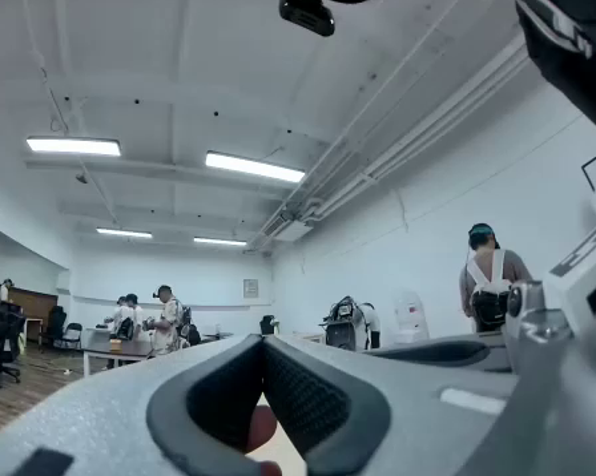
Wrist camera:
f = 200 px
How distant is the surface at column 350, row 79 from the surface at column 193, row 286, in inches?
220.4
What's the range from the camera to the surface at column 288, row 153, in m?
3.226
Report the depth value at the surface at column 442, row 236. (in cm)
224.6
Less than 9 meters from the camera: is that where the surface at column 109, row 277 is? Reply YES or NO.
YES.
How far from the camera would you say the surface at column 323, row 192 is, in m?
3.807
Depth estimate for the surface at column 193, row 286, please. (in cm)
490.0
